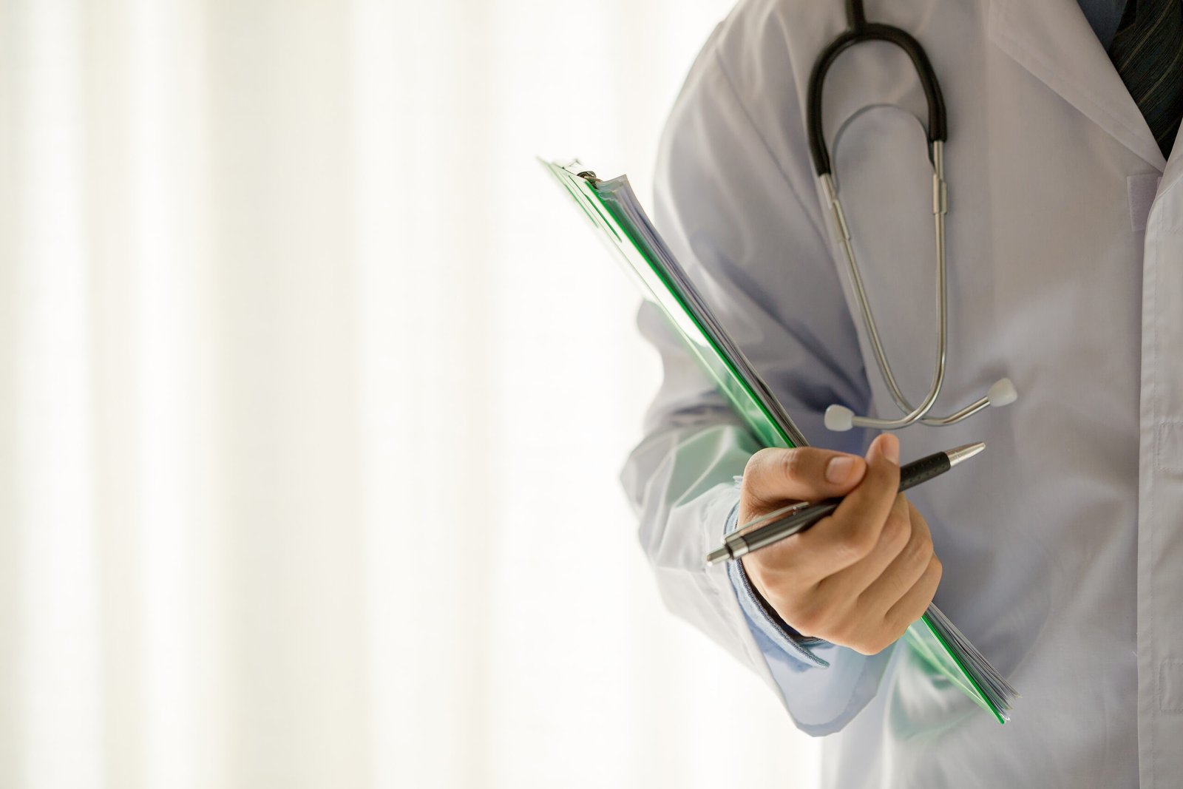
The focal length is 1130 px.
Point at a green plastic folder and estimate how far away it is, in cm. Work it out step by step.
Pixel: (751, 393)
Opposite edges: (543, 161), (1007, 719)
Apparent size = sqrt((1007 - 543)^2 + (719 - 161)^2) = 726 px
True size ≈ 34.2 cm
Depth = focal length * true size / apparent size = 1130 * 34.2 / 726 = 53.2 cm
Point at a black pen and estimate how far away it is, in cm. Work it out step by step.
Pixel: (822, 509)
Opposite edges: (707, 556), (983, 445)
Apparent size = sqrt((983 - 707)^2 + (556 - 445)^2) = 297 px
True size ≈ 12.9 cm
Depth = focal length * true size / apparent size = 1130 * 12.9 / 297 = 49.1 cm
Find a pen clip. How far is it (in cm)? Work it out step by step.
Pixel: (770, 517)
Opposite edges: (729, 534), (809, 502)
Apparent size = sqrt((809 - 729)^2 + (534 - 502)^2) = 86 px
True size ≈ 3.8 cm
Depth = focal length * true size / apparent size = 1130 * 3.8 / 86 = 49.9 cm
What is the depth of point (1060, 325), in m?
0.63
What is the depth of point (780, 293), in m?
0.73
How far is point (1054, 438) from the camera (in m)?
0.63
